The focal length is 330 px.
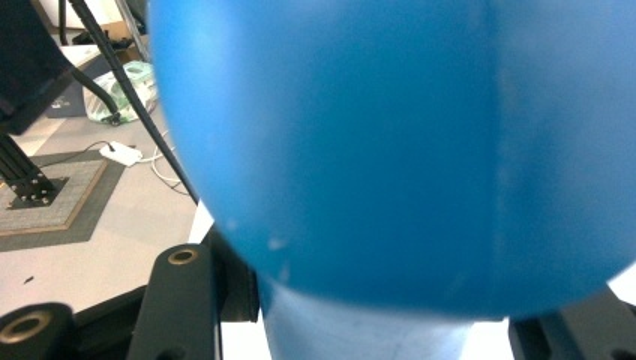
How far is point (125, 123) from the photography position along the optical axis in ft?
6.074

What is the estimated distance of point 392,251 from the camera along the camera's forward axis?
5.3 centimetres

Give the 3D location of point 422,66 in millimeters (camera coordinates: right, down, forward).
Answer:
(14, -15, 43)

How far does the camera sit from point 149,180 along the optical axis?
1.494 meters

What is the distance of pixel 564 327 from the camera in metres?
0.062

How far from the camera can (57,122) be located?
1.900 m

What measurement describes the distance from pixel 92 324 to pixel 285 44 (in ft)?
0.244

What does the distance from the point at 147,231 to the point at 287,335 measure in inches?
53.62

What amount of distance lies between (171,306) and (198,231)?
12.44 inches

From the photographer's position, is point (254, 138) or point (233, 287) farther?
point (233, 287)

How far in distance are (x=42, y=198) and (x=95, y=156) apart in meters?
0.319

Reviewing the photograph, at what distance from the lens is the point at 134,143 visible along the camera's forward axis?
5.543 feet

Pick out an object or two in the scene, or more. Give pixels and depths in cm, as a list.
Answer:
- blue bottle [390,150]: 4.7 cm

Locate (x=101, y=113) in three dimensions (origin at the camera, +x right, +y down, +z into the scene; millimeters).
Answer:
(-1199, -368, 1795)

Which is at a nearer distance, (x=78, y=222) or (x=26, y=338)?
(x=26, y=338)

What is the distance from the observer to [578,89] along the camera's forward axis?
0.043 metres

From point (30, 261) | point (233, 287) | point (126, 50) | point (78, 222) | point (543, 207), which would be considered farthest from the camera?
point (126, 50)

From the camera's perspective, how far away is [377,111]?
45 millimetres
